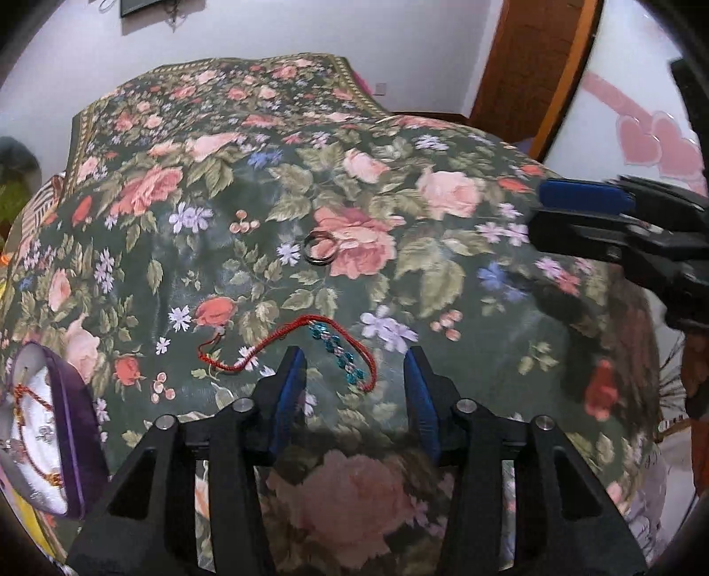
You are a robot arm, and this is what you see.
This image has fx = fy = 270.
Operator: Identify whichever of the point at (457, 241) and the point at (163, 390) lies farther from the camera. Reply in plain English.
Robot: Of the two, the point at (457, 241) and the point at (163, 390), the farther is the point at (457, 241).
Operator: From the camera, how far is the point at (535, 104) (centimeters)? Round it. Reply in plain English.
Robot: The z-distance from the camera to the point at (535, 104) is 115 cm.
Operator: what's the gap in depth from the point at (280, 293) to the point at (414, 93)
Answer in centimeters. Round it. Reply in plain English.
Robot: From the camera, the point at (414, 93) is more distant than the point at (280, 293) by 139 cm.
Operator: The point at (305, 198) is how far from the camera (centimeters)? Round it. Reply in plain English.
Robot: The range from the camera to the point at (305, 198) is 17 cm.
Operator: How far is it from the point at (305, 198) over to the point at (344, 456) (centimeters)? Round it. Reply in plain English.
Robot: Measured in 3D, the distance from the point at (305, 198) to the point at (344, 456) is 15 cm.
